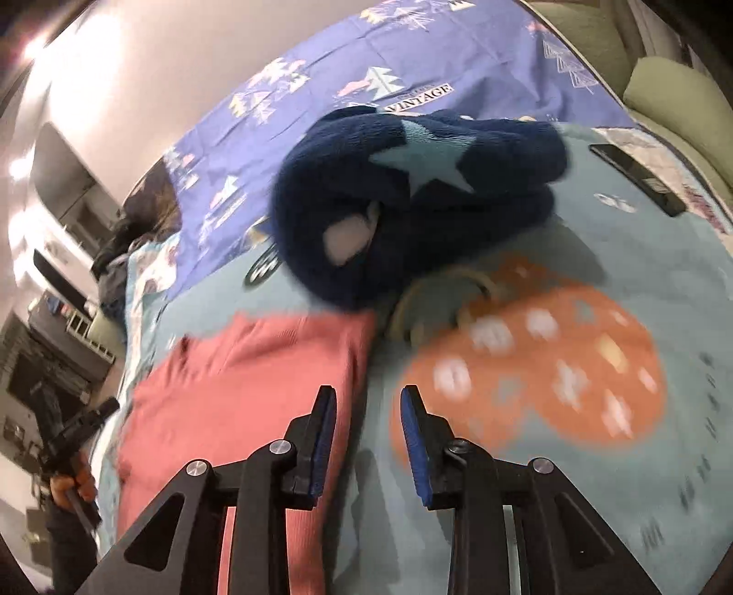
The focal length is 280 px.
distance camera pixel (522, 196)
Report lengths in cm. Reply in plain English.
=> The range from the camera to pixel (522, 196) is 15.2 cm.
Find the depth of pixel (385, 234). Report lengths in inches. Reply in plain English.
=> Looking through the camera, pixel (385, 234) is about 6.2 in away.
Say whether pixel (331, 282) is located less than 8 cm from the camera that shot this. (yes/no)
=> no
